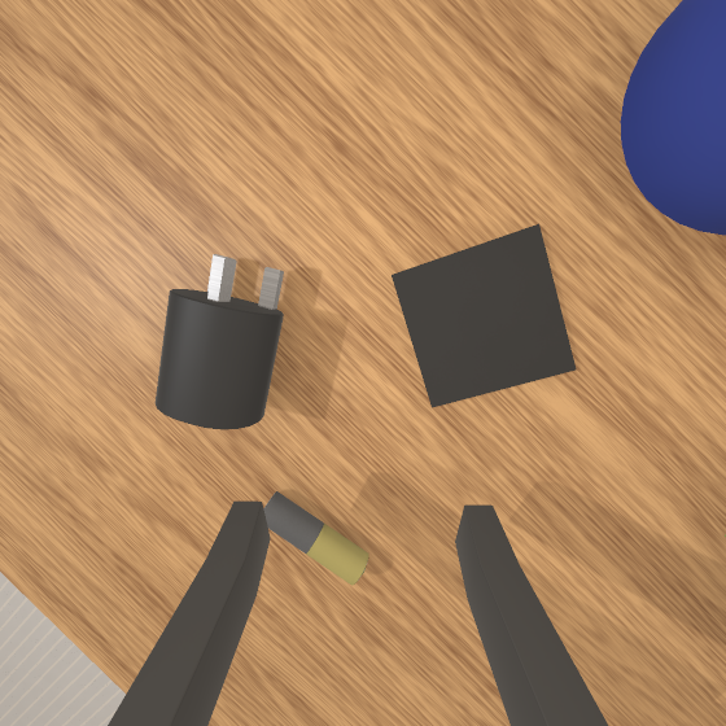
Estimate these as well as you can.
I want to know how far the tile at (485, 318) is from the camera.
[A] 13.5 centimetres
[B] 7.9 centimetres
[A] 13.5 centimetres
Distance of the plug at (219, 351) from camera < 9 centimetres?
[A] No
[B] Yes
[A] No
Which of these is closer to the viewer: the spot at pixel (659, 127) or the spot at pixel (720, 486)?
[A] the spot at pixel (659, 127)
[B] the spot at pixel (720, 486)
[A] the spot at pixel (659, 127)
I'd like the distance from the camera to the battery at (315, 538).
[A] 2.9 centimetres
[B] 15.1 centimetres
[C] 8.7 centimetres
[D] 5.1 centimetres
[B] 15.1 centimetres
What's the z-distance of the spot at pixel (5, 280) from the camera?
[A] 16.9 centimetres
[B] 154.4 centimetres
[C] 35.3 centimetres
[D] 73.8 centimetres
[A] 16.9 centimetres
